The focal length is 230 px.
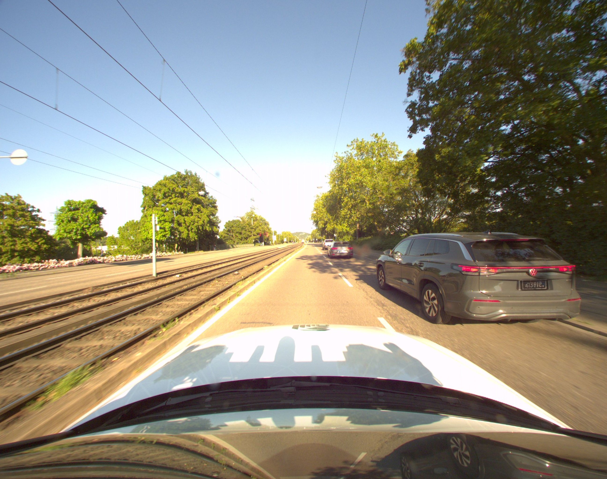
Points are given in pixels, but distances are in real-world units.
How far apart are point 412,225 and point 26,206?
45.2 metres

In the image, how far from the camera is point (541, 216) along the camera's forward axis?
8.48 m

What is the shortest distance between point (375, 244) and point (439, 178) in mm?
18433

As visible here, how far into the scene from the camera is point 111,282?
10966 mm

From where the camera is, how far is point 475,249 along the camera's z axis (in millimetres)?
3321

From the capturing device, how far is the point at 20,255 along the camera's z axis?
26.5 meters

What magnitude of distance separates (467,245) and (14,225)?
140ft

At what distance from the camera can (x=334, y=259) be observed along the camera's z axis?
1745 centimetres

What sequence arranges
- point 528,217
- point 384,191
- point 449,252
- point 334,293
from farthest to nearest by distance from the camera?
point 384,191, point 528,217, point 334,293, point 449,252

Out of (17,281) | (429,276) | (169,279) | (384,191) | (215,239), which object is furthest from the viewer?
(215,239)

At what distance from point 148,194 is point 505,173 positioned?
47.0m

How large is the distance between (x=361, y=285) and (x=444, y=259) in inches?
156

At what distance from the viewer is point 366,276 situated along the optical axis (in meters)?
9.19

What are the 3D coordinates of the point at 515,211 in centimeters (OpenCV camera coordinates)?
(862, -111, 943)

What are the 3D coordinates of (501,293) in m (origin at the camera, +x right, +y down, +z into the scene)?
(2.34, 0.66, 2.74)

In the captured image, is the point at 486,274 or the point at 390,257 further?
the point at 390,257

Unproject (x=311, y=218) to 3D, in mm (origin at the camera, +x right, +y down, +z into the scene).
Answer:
(1386, -6567, 77571)

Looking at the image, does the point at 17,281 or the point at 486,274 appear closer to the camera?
the point at 486,274

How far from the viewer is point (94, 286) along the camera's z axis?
30.5ft

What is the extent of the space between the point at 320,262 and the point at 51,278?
55.1 ft

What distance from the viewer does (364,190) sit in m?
30.7

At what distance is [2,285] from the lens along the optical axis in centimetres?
1172
